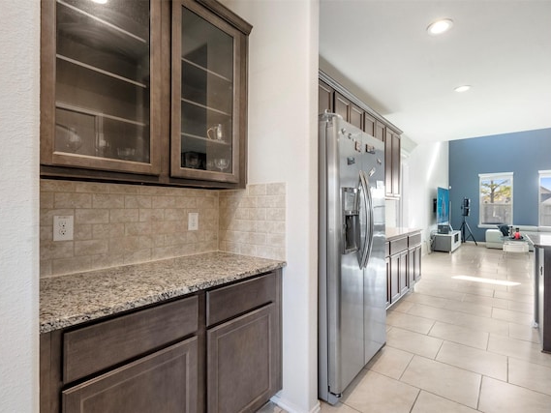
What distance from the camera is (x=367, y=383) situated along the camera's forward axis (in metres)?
2.04

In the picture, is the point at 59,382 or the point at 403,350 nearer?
the point at 59,382

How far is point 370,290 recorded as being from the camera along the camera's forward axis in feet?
7.17

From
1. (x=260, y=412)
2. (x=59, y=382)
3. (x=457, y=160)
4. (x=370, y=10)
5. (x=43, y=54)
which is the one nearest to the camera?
(x=59, y=382)

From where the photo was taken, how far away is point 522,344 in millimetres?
2553

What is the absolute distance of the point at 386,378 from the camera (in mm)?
2085

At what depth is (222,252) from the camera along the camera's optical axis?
82.9 inches

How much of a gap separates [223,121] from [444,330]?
2853 mm

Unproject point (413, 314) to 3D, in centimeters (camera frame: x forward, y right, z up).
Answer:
(329, 156, -122)

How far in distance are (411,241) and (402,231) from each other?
0.66 ft

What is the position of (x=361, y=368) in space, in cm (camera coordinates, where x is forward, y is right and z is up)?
(211, 62, -117)

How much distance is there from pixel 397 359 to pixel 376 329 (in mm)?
324

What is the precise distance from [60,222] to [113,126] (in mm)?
532

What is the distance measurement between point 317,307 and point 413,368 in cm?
104

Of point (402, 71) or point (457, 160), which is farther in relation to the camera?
point (457, 160)

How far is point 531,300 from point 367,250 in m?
3.25

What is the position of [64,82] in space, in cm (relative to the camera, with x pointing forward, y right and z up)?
(126, -89, 52)

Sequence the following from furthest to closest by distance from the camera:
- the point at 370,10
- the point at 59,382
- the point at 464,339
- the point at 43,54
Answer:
the point at 464,339 → the point at 370,10 → the point at 43,54 → the point at 59,382

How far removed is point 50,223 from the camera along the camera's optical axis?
1404 mm

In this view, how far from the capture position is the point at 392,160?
4320 mm

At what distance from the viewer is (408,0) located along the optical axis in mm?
2055

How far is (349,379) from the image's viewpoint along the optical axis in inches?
76.1

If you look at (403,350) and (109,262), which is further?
(403,350)
